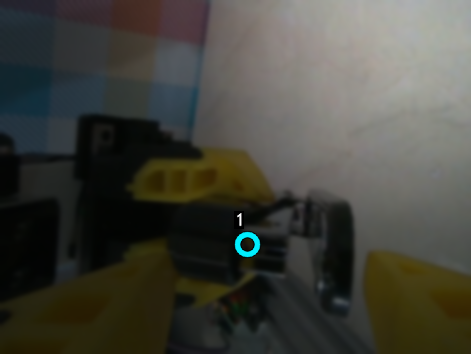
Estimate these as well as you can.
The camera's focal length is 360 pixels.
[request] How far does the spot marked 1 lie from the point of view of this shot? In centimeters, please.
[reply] 12.2 centimetres
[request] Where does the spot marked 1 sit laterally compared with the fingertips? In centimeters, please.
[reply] 0.6 centimetres to the left
